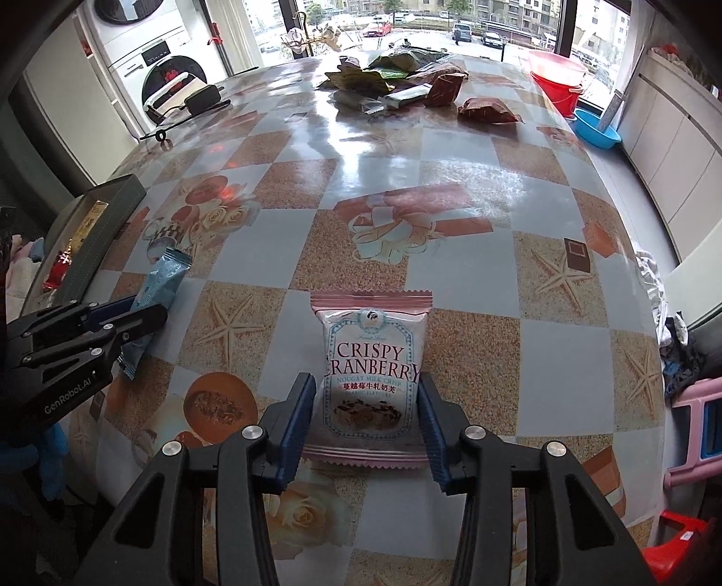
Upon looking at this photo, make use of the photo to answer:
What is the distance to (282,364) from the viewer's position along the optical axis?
138mm

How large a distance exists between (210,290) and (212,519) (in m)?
0.142

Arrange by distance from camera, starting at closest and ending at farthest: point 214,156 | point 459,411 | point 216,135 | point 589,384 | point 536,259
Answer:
1. point 459,411
2. point 589,384
3. point 536,259
4. point 214,156
5. point 216,135

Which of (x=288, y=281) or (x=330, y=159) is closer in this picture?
(x=288, y=281)

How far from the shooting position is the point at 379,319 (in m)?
0.116

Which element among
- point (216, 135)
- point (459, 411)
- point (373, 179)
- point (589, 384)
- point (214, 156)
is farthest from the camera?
point (216, 135)

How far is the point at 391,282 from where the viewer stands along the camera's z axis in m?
0.151

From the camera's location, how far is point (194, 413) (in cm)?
13.0

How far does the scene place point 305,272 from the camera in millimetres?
160

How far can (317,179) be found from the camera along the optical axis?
197 mm

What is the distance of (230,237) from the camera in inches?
7.18

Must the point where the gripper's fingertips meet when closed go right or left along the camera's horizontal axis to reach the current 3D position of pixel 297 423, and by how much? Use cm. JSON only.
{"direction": "left", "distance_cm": 2.4}

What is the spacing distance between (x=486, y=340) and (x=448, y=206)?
9.3 centimetres

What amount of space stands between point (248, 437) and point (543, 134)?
0.346m

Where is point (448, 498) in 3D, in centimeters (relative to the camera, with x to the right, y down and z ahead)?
(3.8, 8.5, 9.9)

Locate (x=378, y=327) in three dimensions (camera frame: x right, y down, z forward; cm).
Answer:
(0.6, 0.8, 11.4)

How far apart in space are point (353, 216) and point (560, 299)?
0.140m

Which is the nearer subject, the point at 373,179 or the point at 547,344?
the point at 547,344

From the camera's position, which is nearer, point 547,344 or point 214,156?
point 547,344

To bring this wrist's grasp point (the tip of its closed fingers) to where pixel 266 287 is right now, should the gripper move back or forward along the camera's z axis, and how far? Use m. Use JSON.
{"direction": "forward", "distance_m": 0.030}

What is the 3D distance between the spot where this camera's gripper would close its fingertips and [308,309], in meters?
0.052

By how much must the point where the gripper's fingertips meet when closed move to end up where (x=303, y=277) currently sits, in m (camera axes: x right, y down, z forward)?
(-0.036, -0.054, 0.030)

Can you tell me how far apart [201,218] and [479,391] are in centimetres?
23.8

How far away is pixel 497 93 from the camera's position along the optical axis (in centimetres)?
25.6

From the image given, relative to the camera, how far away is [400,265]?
155 millimetres

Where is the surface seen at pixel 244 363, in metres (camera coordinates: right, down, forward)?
(-0.065, 0.030, 0.140)

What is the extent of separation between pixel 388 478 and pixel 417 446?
2.3cm
